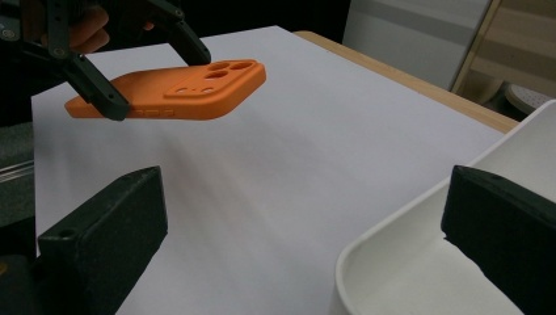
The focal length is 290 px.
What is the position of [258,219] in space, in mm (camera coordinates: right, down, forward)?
(-16, 55, 248)

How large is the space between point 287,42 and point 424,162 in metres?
0.412

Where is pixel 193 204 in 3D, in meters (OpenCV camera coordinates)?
(-0.076, 0.043, 0.259)

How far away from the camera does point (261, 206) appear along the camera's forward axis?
26.0cm

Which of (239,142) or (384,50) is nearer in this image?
(239,142)

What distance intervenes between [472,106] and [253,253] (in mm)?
438

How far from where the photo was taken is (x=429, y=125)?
14.72 inches

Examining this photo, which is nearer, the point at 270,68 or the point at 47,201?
the point at 47,201

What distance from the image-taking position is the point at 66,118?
1.173 ft

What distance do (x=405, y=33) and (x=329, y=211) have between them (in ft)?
4.852

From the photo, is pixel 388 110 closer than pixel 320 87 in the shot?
Yes

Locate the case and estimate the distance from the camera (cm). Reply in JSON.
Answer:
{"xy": [197, 92], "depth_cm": 16.9}

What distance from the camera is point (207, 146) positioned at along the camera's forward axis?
325 millimetres

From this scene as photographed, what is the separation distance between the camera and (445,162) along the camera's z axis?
1.035ft

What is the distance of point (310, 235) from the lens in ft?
0.778

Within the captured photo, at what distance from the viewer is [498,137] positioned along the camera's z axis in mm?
360

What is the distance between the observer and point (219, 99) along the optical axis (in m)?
0.165

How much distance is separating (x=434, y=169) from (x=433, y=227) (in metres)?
0.122
